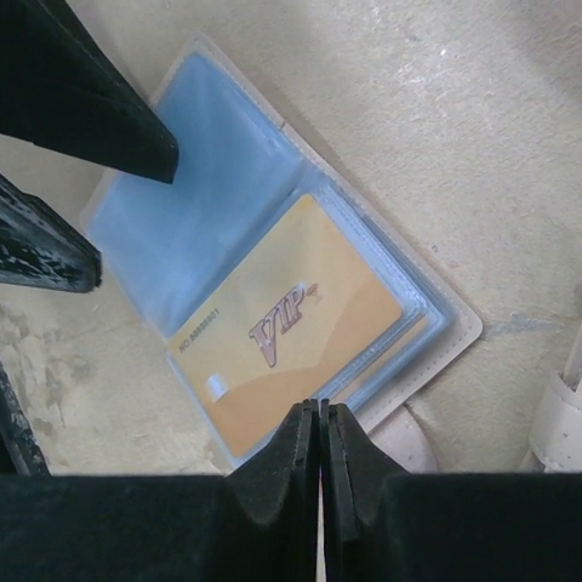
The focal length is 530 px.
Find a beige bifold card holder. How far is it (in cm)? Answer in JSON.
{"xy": [298, 309], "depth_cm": 18.2}
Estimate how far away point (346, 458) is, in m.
0.10
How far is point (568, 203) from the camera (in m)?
0.16
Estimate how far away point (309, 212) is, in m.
0.18
